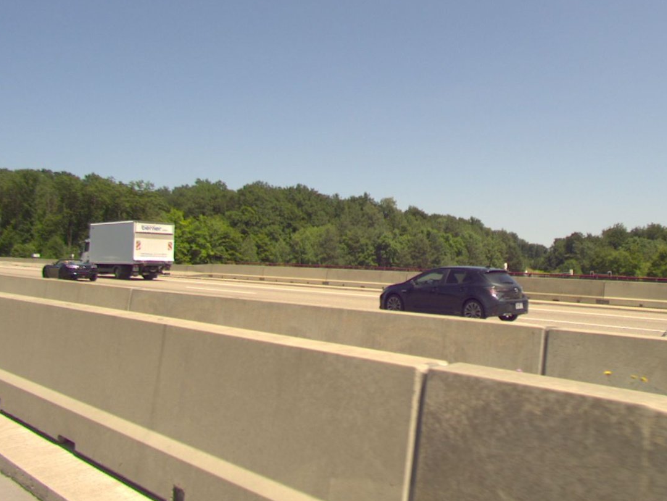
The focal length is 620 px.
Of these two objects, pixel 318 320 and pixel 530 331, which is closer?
pixel 530 331

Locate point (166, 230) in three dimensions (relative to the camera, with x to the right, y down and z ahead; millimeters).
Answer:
(-9491, -1184, 36938)

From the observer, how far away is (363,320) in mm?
16316

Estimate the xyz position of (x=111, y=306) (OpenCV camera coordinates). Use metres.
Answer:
(-2.94, 0.71, 8.69)

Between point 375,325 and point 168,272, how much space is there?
26234mm

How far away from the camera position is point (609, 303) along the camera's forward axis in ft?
43.3

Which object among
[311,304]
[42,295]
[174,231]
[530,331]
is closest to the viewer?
[42,295]

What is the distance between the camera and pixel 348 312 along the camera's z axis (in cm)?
1868

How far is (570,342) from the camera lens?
487 inches

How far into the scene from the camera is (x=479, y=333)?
13.4m

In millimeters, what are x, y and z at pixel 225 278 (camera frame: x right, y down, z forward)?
(-7022, 1814, 41844)

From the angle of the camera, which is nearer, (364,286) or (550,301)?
(550,301)

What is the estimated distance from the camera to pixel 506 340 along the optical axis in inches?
497

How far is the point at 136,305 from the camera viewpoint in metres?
8.19

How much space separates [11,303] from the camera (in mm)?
11555

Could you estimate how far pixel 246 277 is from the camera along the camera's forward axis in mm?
40682

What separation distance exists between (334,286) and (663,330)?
20.7 m

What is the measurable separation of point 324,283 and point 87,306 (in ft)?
85.4

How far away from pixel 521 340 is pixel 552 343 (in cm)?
71

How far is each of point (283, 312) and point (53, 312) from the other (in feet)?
28.5

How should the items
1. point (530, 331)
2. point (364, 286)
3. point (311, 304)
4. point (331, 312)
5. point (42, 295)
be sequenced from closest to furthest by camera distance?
point (42, 295), point (530, 331), point (331, 312), point (311, 304), point (364, 286)

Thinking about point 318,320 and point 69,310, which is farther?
point 318,320

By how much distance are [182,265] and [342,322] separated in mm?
23983
